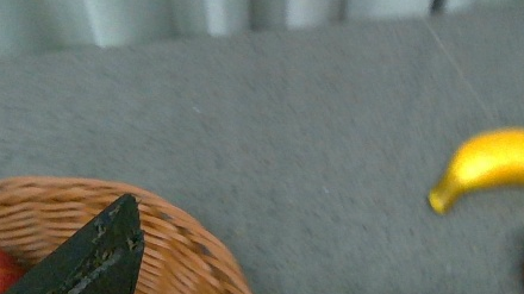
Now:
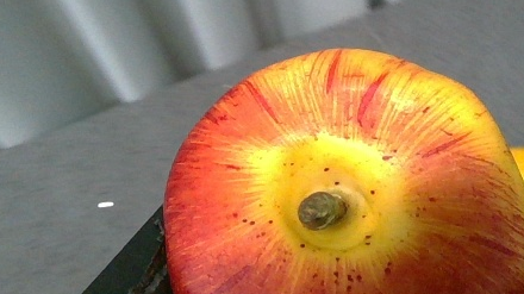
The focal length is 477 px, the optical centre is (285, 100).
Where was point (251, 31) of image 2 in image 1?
[331, 4]
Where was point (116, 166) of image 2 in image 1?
[207, 81]
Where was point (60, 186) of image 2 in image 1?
[157, 86]
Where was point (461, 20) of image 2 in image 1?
[504, 39]
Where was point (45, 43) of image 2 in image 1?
out of view
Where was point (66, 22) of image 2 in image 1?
out of view
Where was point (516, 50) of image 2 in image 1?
out of view
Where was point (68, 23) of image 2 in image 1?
out of view
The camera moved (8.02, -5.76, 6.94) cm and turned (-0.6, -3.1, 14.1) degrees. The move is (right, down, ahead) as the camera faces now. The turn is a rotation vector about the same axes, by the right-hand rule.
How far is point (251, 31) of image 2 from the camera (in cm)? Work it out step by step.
Same point in image 1: (331, 4)
Lens distortion: small
Without the rotation = (331, 4) rotated by (0.6, 3.1, -14.1) degrees = (331, -13)
Parallax in x = 331 - 251 = 80 px
Pixels from centre = 331 - 285 = 46 px
Depth = (focal length * move right - pixels from centre * move ahead) / parallax = (477 * 8.02 - 46 * 6.94) / 80 = (3825.54 - 319.24) / 80 = 3506.3 / 80 = 43.8 cm
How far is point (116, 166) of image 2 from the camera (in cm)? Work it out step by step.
Same point in image 1: (207, 81)
Lens distortion: small
Without the rotation = (207, 81) rotated by (0.6, 3.1, -14.1) degrees = (230, 92)
Parallax in x = 230 - 116 = 114 px
Pixels from centre = 230 - 285 = -55 px
Depth = (focal length * move right - pixels from centre * move ahead) / parallax = (477 * 8.02 - (-55) * 6.94) / 114 = (3825.54 - (-381.7)) / 114 = 4207.24 / 114 = 36.9 cm
